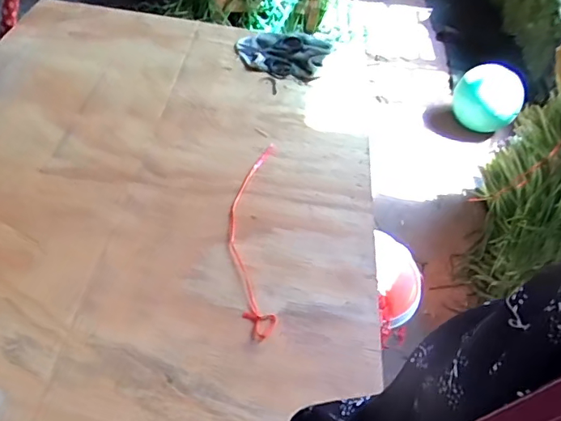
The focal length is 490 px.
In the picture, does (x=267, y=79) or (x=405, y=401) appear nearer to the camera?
(x=405, y=401)

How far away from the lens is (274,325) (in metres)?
0.509

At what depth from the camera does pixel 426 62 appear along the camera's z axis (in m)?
2.408

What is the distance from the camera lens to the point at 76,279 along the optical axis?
1.715 ft

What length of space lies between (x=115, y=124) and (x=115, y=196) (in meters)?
0.146

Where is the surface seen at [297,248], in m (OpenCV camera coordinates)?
(0.020, 0.045, 0.592)

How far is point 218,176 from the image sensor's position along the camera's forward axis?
0.666 metres

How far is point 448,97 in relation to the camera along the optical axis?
6.935ft

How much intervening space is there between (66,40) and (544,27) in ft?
7.831

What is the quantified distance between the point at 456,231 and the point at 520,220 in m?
0.268

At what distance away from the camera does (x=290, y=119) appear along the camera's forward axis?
76.5cm

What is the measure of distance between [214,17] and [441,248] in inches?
50.76

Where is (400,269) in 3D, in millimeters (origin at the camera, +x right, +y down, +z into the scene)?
(273, 134, 1126)

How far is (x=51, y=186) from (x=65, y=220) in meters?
0.061

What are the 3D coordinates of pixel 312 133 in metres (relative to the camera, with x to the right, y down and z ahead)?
(0.048, -0.117, 0.750)

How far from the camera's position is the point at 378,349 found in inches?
20.12

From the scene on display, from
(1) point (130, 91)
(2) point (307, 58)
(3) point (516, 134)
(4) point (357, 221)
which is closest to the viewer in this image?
(4) point (357, 221)

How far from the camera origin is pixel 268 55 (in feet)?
2.867

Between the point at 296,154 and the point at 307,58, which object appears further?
the point at 307,58

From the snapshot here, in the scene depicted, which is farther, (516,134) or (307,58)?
(516,134)

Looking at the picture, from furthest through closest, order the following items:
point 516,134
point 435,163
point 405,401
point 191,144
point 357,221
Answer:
point 435,163
point 516,134
point 191,144
point 357,221
point 405,401

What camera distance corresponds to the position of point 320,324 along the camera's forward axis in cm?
52.2

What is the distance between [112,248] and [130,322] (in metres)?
0.099
